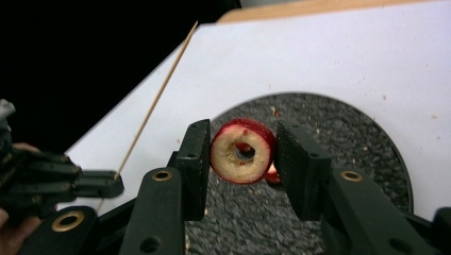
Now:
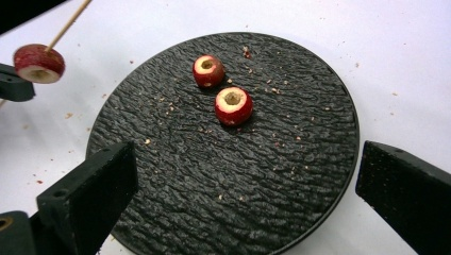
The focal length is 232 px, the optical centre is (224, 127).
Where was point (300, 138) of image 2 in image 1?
hidden
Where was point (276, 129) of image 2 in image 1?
hidden
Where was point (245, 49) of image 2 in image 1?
[273, 109]
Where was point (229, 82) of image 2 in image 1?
hidden
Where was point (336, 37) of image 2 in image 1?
[355, 76]
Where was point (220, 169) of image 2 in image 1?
[277, 228]
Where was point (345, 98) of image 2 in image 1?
[379, 135]
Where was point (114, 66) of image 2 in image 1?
[165, 147]
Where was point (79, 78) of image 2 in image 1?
[139, 163]
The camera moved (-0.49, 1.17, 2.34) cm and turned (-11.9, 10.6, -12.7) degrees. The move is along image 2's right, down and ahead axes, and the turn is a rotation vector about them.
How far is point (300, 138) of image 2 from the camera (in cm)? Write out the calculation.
Same point in image 1: hidden, so can't triangulate
Depth by eye ≈ 16.9 cm
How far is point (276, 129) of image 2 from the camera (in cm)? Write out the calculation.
Same point in image 1: hidden, so can't triangulate
Depth by eye ≈ 17.9 cm
